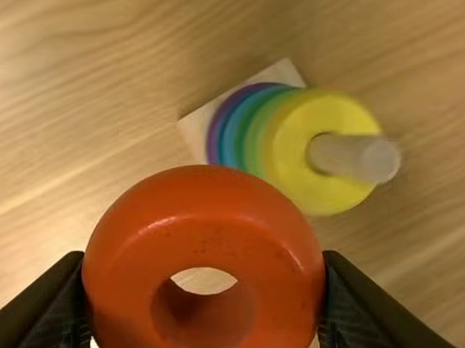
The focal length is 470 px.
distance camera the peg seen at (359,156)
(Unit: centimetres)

15.2 centimetres.

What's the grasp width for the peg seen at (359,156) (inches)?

0.6 inches.

